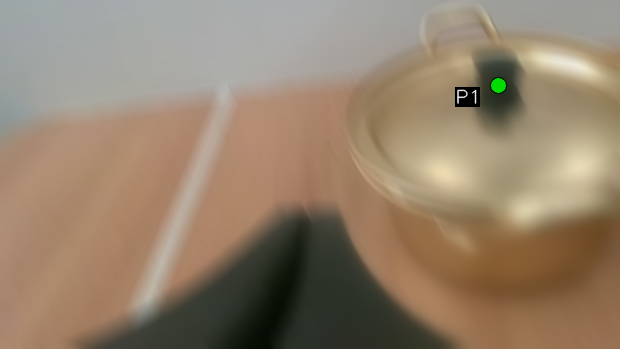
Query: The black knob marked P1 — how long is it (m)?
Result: 0.033
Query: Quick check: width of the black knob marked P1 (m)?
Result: 0.021
